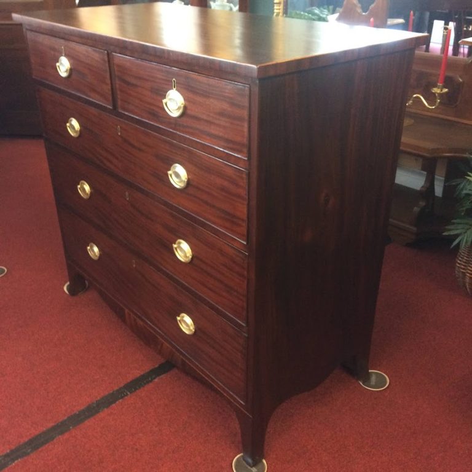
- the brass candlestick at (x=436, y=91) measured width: 0.07 m
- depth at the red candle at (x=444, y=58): 2.91 m
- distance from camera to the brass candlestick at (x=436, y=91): 2.99 m
